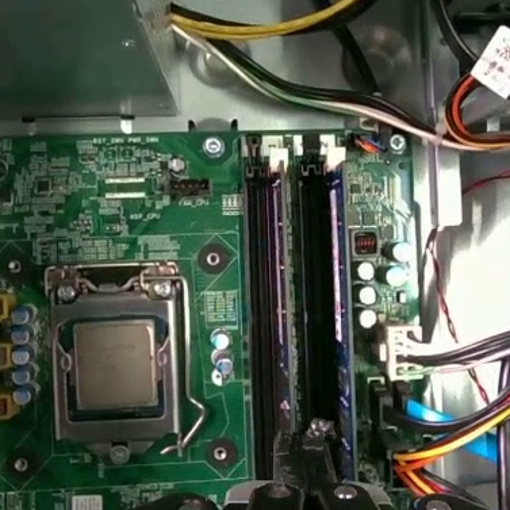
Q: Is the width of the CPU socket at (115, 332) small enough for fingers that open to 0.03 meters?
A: No.
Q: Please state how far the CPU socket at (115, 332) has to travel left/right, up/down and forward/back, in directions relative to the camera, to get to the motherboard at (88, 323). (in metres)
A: Left 0.010 meters, up 0.003 meters, back 0.000 meters.
